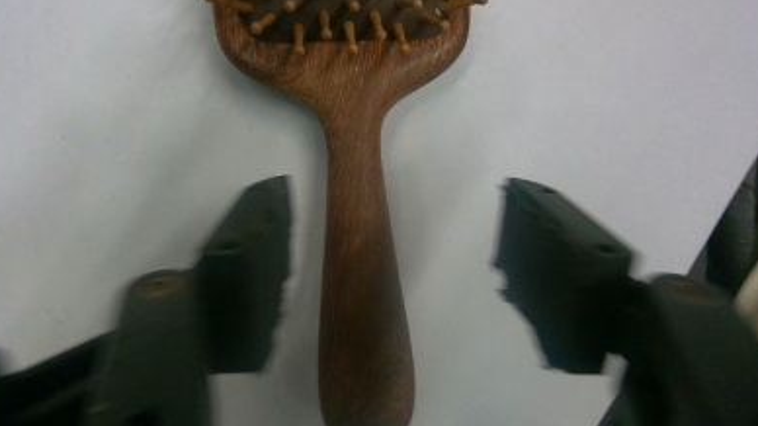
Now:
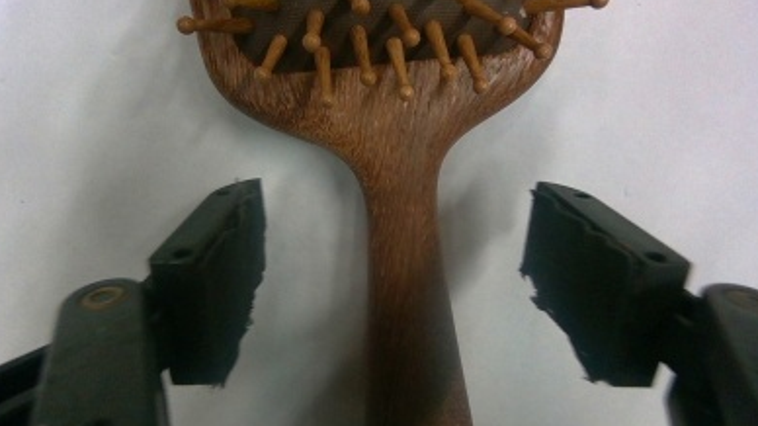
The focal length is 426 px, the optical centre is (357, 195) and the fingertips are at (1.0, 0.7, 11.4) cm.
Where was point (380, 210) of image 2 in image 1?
[336, 144]
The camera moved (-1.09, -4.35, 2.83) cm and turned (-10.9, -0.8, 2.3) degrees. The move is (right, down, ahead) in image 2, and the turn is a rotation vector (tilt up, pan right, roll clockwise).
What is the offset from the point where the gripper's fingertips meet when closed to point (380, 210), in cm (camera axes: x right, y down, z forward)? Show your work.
Same point in image 1: (336, 144)
Lens distortion: small
Corrected for the turn = (336, 144) rotated by (10.9, 0.8, -2.3) degrees = (337, 60)
Shift in y = 60 - 210 = -150 px
Pixels from centre = 60 - 195 = -135 px
Depth = (focal length × move down - pixels from centre × move ahead) / shift = (426 × (-4.35) - (-135) × 2.83) / (-150) = (-1853.1 - (-382.05)) / (-150) = -1471.05 / (-150) = 9.8 cm
Right of the camera = (x - centre x) × depth / focal length = (380 - 357) × 9.8 / 426 = 0.5 cm
Down from the camera = (y - centre y) × depth / focal length = (210 - 195) × 9.8 / 426 = 0.3 cm
From the fingertips = (right, down, depth) - fingertips = (0.5, 0.3, 9.8) - (1.0, 0.7, 11.4) = (-0.5, -0.4, -1.6) cm
Between the fingers? yes
